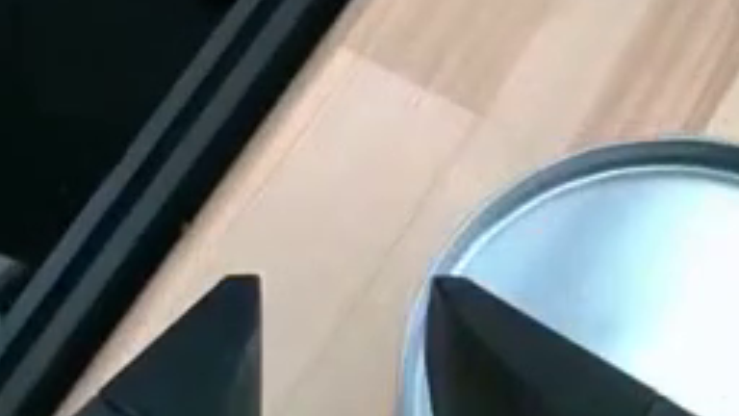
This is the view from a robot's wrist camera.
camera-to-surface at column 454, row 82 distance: 243 mm
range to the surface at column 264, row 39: 253 mm
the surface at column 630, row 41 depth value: 238 mm
